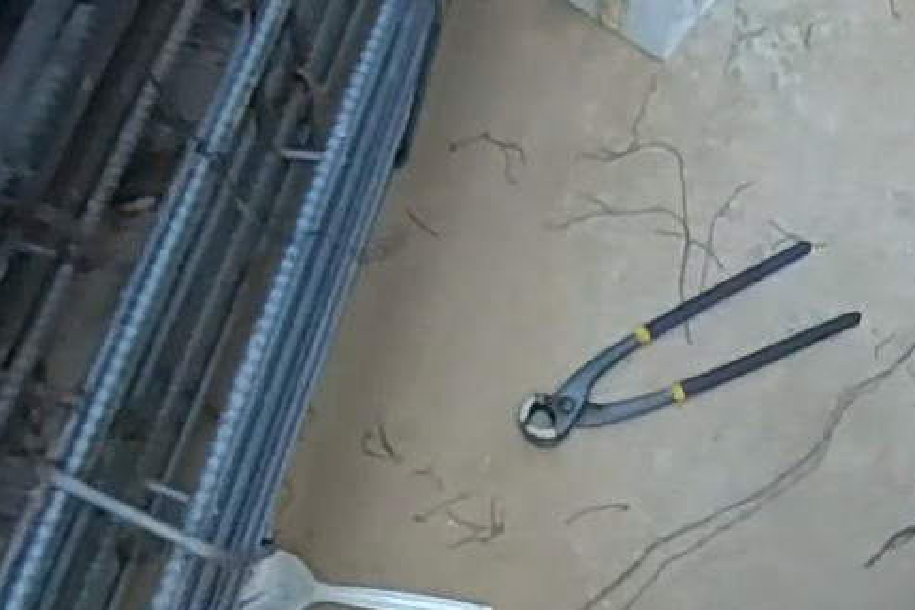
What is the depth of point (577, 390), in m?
0.66
